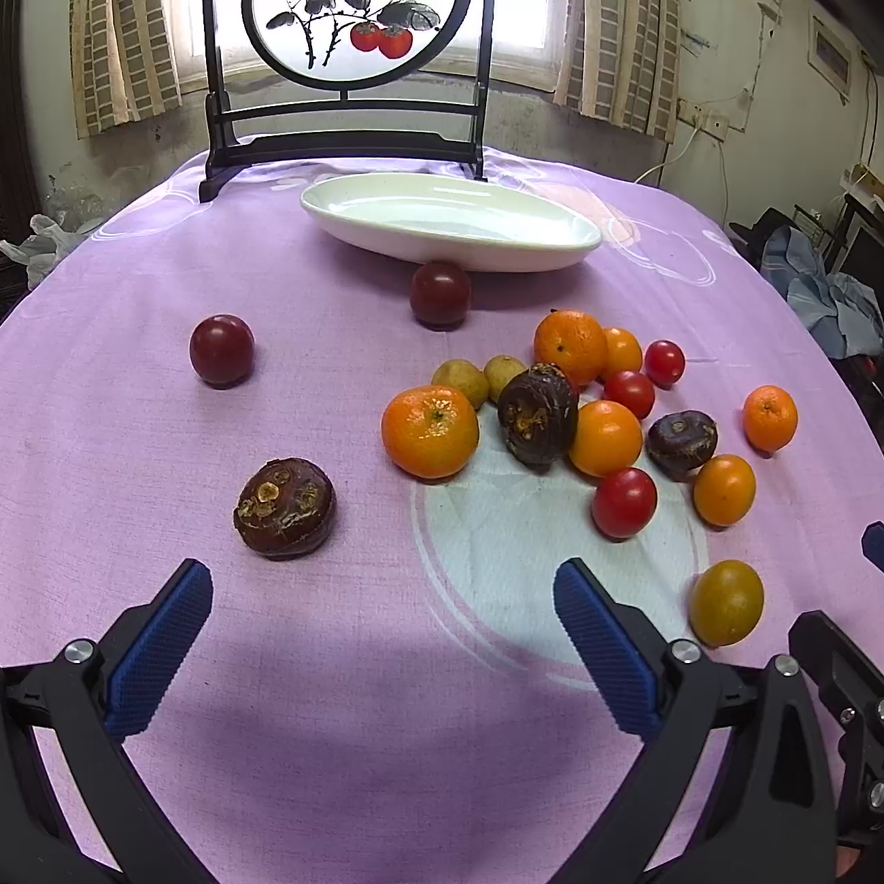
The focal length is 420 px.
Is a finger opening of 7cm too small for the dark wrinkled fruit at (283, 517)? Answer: No
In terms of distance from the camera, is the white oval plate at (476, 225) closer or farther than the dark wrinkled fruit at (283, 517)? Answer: Farther
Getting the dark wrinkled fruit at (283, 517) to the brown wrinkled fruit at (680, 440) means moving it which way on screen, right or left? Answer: Right
